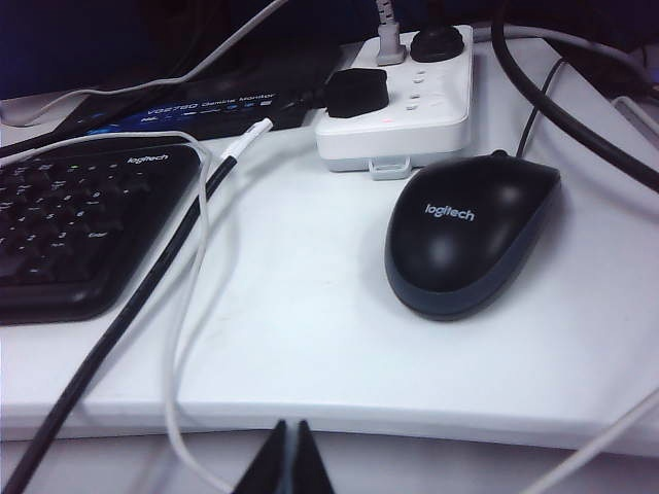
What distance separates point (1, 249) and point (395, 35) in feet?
0.94

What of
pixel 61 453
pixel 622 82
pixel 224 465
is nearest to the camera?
pixel 224 465

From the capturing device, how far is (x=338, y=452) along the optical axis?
183 mm

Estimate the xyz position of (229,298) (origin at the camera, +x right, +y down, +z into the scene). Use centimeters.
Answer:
(-5.0, 2.5, 22.2)

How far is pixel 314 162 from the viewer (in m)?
0.32

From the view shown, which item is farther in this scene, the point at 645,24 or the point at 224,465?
the point at 645,24

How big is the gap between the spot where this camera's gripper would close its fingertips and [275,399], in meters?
0.08

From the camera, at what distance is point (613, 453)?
0.17 m

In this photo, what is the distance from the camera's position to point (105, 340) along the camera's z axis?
0.20 meters

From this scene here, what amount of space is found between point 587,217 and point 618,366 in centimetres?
8.6

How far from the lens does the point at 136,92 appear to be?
449 mm

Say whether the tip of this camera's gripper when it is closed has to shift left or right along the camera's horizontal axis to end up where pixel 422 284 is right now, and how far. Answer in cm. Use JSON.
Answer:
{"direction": "right", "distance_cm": 4.2}

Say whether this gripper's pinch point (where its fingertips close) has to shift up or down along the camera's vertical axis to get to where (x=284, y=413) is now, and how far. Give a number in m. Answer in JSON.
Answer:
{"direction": "down", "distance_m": 0.025}

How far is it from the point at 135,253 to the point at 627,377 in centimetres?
22.8

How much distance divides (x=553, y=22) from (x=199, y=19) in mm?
355

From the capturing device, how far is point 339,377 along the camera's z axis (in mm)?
177

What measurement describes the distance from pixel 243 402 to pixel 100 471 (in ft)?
0.29

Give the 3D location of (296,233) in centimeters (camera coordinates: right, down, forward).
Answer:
(-2.1, -0.7, 25.4)

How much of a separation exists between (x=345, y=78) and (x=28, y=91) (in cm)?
49.0

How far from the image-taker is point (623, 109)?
33.7 cm

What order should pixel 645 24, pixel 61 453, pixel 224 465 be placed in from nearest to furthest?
pixel 224 465
pixel 61 453
pixel 645 24

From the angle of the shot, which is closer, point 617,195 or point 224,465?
point 224,465

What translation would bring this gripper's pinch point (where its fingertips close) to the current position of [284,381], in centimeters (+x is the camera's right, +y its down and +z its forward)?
(-1.1, 1.5, 8.4)

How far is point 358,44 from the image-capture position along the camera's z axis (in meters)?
0.50

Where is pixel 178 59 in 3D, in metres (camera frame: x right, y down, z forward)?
(-0.148, -0.175, 0.443)

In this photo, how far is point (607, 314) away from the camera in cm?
17.8
